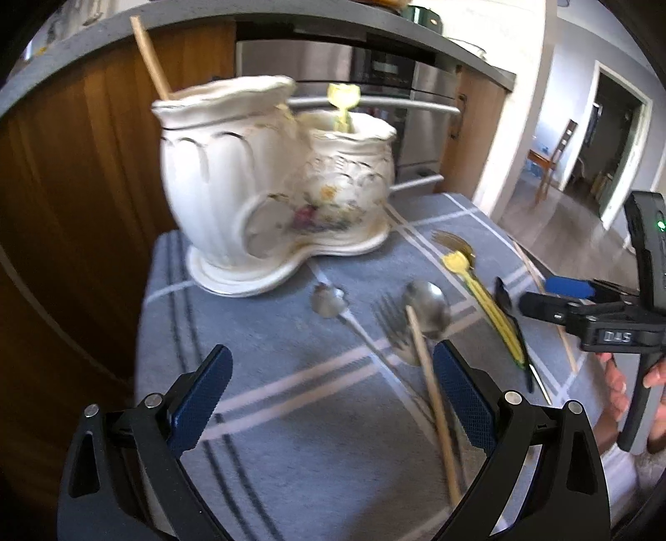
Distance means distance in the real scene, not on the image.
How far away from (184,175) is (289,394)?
0.470 ft

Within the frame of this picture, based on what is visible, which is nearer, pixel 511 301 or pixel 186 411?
pixel 186 411

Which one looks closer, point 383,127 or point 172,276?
point 383,127

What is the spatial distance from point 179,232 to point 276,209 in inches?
6.81

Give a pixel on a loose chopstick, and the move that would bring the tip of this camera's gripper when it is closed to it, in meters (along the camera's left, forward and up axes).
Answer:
[433, 395], offset (-0.068, 0.020, -0.047)

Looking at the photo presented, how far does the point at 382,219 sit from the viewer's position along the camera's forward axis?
0.24 metres

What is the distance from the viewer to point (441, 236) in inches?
10.46

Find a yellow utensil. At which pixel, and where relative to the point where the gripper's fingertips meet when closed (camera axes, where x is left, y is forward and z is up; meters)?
(344, 104), offset (-0.009, 0.055, 0.181)

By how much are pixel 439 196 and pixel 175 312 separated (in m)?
0.36

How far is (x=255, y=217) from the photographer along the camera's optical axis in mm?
138

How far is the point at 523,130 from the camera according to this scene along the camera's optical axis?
2.275ft

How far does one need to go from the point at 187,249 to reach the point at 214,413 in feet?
0.54

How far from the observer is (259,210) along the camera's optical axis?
5.35 inches

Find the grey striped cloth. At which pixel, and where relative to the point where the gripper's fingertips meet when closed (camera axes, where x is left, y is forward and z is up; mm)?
(291, 416), offset (25, 8, -52)

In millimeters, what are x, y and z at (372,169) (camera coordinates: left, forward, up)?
(-27, 164, 72)

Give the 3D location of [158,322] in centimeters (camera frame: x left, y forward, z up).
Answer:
(14.3, 17.1, -3.9)

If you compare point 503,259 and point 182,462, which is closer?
point 182,462

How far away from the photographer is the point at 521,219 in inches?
54.95

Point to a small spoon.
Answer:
(329, 300)

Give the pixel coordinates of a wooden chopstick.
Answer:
(152, 58)

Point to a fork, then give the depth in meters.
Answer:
[393,321], 0.194 meters

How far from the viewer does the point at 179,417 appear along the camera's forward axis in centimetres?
6.0

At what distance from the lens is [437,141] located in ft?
2.02
